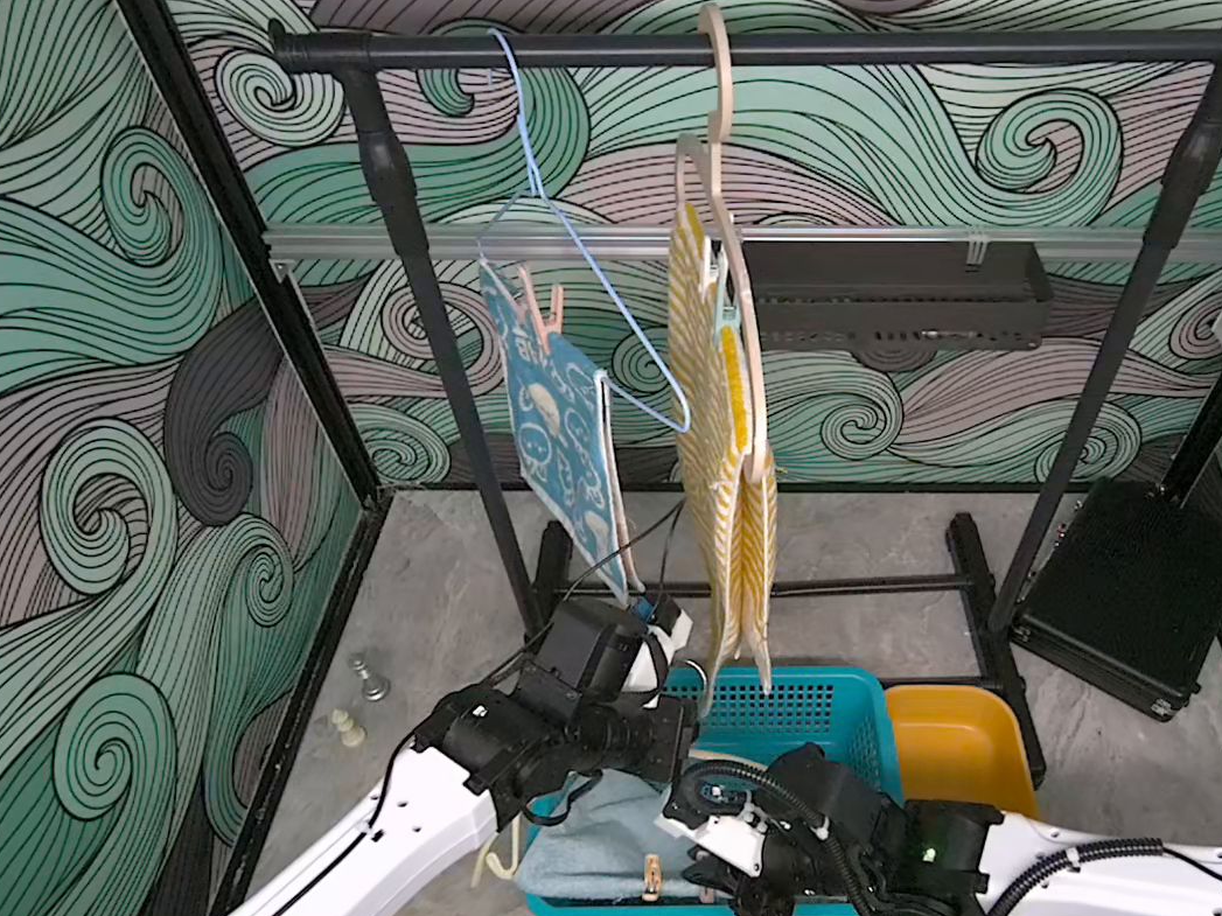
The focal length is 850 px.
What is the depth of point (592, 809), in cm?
88.9
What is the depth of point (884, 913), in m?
0.571
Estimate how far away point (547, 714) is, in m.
0.580
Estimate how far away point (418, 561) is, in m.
1.154
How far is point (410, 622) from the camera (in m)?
1.086
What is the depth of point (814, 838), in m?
0.556
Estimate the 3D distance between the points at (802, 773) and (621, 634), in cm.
15.9
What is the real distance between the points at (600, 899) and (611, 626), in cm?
32.8
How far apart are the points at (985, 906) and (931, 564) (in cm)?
66.4
